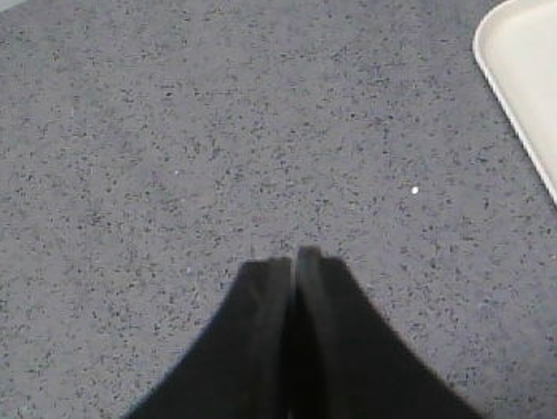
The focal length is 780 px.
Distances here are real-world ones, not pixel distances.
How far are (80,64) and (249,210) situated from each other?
0.202 m

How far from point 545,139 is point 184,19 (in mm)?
280

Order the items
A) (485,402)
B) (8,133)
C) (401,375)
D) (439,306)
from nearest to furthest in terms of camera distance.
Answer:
(401,375)
(485,402)
(439,306)
(8,133)

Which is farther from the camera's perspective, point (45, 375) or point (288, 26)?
point (288, 26)

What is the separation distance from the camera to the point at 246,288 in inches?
4.37

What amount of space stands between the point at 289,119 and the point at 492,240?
0.504 ft

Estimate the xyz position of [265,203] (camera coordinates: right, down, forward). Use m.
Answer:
(-0.008, -0.004, 0.480)

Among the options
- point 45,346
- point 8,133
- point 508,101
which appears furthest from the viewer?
point 8,133

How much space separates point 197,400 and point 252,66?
0.468 metres

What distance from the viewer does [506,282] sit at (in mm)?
411

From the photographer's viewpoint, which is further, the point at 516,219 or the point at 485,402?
the point at 516,219

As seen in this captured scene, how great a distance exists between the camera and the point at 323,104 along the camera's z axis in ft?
1.640

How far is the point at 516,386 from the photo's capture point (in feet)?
1.271

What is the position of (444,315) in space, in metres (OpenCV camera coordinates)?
(0.086, 0.055, 0.414)

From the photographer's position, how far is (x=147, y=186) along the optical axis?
20.28 inches

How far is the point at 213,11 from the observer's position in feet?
1.869

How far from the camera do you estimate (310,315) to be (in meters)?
0.103

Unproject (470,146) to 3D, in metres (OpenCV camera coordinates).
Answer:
(0.111, -0.037, 0.452)

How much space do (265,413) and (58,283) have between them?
44.4 centimetres

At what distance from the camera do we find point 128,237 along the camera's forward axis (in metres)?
0.502

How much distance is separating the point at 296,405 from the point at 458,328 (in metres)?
0.314

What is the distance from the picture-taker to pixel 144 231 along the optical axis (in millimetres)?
499

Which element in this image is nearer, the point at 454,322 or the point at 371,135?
the point at 454,322
